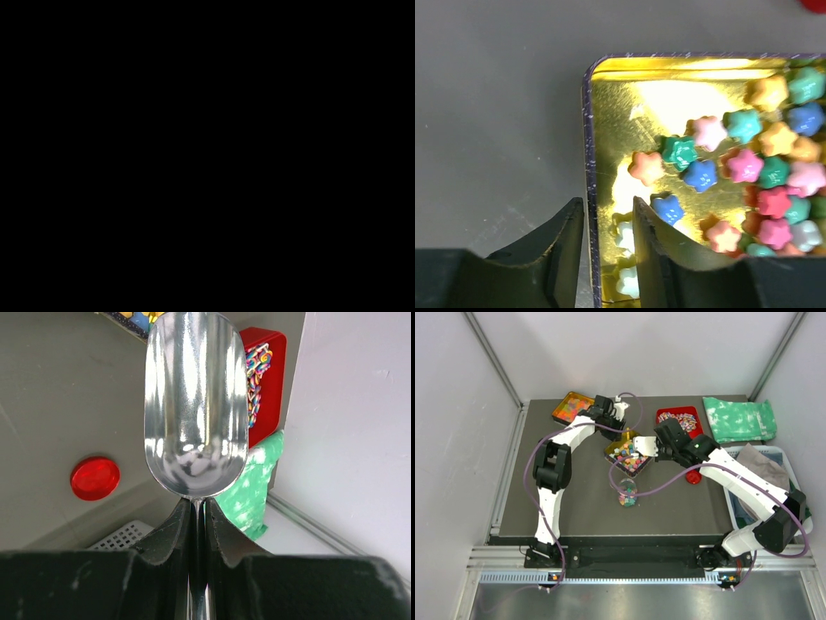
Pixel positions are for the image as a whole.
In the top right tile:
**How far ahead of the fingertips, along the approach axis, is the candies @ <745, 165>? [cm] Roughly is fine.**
About 4 cm

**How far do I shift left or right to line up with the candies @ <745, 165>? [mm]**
95 mm to the right

